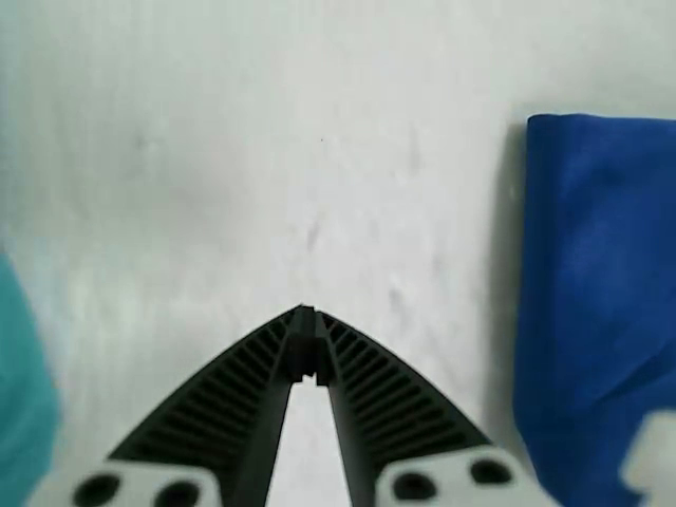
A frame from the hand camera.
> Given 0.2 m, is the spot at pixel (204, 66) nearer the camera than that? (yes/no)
yes
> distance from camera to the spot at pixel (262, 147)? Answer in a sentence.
The photo places the spot at pixel (262, 147) at a depth of 0.167 m.
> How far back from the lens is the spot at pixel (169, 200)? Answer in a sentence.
The camera is separated from the spot at pixel (169, 200) by 0.169 m.
